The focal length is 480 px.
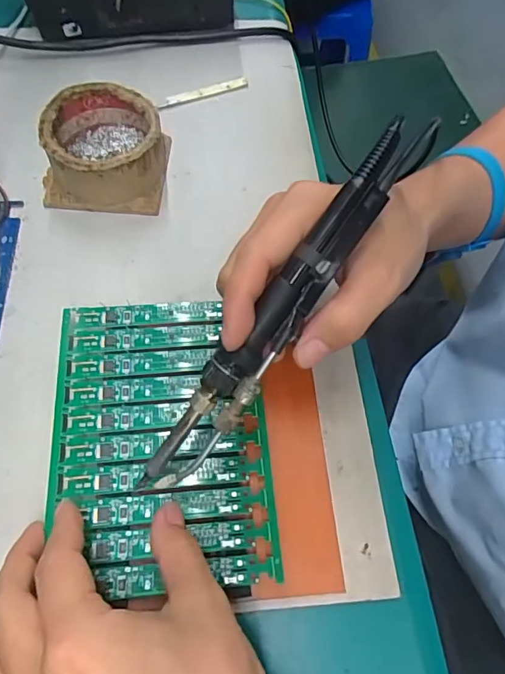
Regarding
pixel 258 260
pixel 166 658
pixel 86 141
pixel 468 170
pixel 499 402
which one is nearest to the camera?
pixel 166 658

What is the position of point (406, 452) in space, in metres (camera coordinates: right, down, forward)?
(0.153, 0.115, 0.483)

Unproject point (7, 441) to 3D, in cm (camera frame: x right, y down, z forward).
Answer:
(-14.5, 6.1, 28.1)

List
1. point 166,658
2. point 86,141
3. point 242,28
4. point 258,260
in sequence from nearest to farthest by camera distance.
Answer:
point 166,658 → point 258,260 → point 86,141 → point 242,28

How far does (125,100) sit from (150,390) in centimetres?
22.6

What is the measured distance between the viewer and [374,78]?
851mm

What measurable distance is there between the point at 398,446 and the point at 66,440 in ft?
1.12

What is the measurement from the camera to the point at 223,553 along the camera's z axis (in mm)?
251

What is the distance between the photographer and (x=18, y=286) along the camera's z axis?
0.32 meters

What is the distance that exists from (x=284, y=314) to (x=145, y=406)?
0.346ft

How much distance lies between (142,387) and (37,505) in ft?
0.28

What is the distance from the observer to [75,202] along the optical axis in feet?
1.15

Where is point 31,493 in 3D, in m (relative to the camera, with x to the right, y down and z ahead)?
(-0.123, 0.087, 0.266)

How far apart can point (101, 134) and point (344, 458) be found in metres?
0.30

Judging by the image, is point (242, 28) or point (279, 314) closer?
point (279, 314)

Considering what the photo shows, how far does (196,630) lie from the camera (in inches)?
7.28

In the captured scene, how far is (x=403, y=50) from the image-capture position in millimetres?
1898

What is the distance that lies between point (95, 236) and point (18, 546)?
20.6cm

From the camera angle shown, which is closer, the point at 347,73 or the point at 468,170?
the point at 468,170

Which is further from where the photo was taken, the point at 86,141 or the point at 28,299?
the point at 86,141

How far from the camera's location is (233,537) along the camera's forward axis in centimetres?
25.4

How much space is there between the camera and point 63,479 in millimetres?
261

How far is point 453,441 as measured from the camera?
366 millimetres
